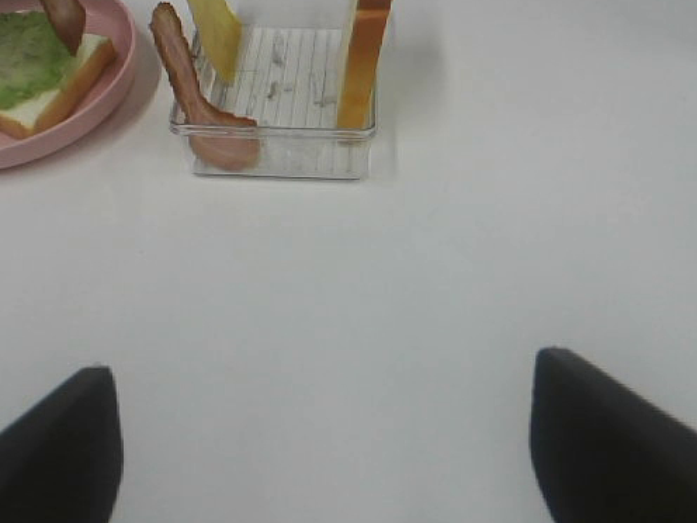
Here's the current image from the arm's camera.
Prompt: What's the camera's distance to the spot at (x=662, y=452)? (in inches) Just the number.
Response: 3.4

Prompt: What's the camera's distance to the spot at (x=292, y=163)? (in inches) Just the number.
Response: 18.4

Prompt: What's the camera's distance to the spot at (x=633, y=485)? (in inches) Just the number.
Response: 3.6

Prompt: What's the camera's distance to the spot at (x=596, y=362)? (in inches) Just the number.
Response: 15.6

Prompt: What's the camera's distance to the spot at (x=477, y=423)? (in inches) Just the number.
Response: 14.7

Prompt: What's the camera's distance to the spot at (x=65, y=127)? (in inches) Just the number.
Response: 18.2

Prompt: How far is the spot at (x=662, y=452) located from the spot at (x=633, y=485)? (in inches) Just the number.
Response: 0.3

